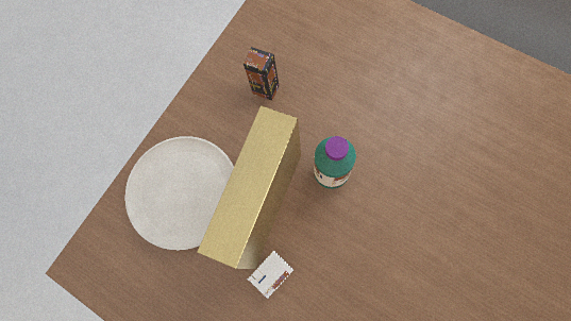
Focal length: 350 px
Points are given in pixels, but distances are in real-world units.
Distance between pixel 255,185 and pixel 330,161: 11.4 cm
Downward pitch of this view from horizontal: 72°
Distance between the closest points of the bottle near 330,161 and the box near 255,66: 13.3 cm
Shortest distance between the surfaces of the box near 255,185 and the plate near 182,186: 1.3 cm
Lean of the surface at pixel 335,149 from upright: 90°
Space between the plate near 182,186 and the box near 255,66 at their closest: 11.5 cm
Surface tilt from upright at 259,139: 90°
